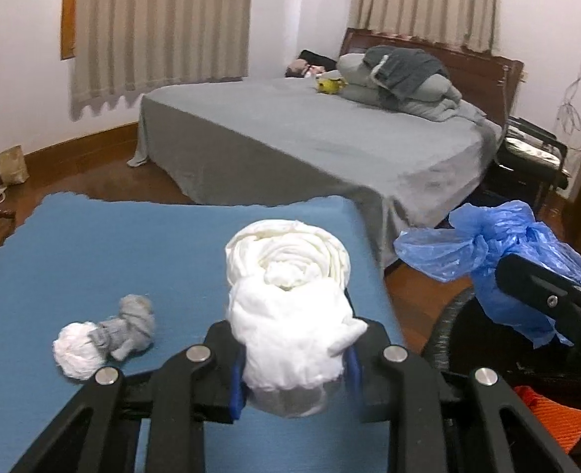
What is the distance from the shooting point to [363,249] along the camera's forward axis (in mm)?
428

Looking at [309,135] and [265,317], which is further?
[309,135]

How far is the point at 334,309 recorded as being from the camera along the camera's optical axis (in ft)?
0.297

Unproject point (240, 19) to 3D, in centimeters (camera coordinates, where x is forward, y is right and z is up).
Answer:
(219.3, -45.8, 190.9)

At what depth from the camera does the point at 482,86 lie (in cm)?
187.8

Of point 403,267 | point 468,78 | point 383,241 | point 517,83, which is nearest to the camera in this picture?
point 383,241

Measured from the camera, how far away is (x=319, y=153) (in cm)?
88.7

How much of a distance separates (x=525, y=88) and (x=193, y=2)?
2.745m

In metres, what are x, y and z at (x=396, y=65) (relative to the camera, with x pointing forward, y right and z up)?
(1.422, 0.580, 0.935)

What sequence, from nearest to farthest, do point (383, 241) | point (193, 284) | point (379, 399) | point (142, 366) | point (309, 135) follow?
point (379, 399)
point (142, 366)
point (193, 284)
point (383, 241)
point (309, 135)

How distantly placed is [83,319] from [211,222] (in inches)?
9.05

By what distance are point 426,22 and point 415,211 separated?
2169 mm

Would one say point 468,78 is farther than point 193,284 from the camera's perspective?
Yes

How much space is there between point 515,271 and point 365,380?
0.315ft

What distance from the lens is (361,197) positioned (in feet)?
2.499

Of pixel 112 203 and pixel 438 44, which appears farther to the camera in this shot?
pixel 438 44

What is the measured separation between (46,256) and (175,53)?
2.295 metres

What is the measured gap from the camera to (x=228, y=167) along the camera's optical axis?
116.9 cm

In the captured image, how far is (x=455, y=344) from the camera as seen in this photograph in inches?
10.75

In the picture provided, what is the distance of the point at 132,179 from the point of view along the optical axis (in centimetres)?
168.4

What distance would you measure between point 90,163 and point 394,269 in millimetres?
2092

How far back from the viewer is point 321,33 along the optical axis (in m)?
2.802

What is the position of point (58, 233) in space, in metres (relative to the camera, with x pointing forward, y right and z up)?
(0.388, -0.372, 0.000)
